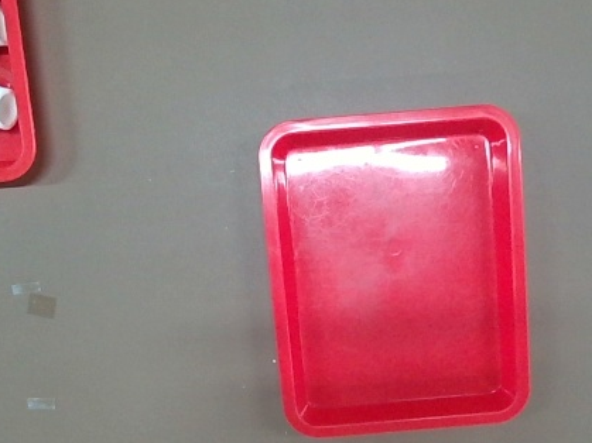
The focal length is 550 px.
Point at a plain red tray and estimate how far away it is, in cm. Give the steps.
Position in the image: (394, 208)
Edge pixels: (386, 114), (412, 428)
Size in pixels = √((412 − 386)² + (428 − 114)²) = 315 px
Actual size ≈ 32.7 cm
Distance = focal length × actual size ÷ size in pixels = 550 × 32.7 ÷ 315 = 57.1 cm
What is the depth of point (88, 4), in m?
0.553
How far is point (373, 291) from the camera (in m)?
0.594
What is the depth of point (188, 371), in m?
0.607
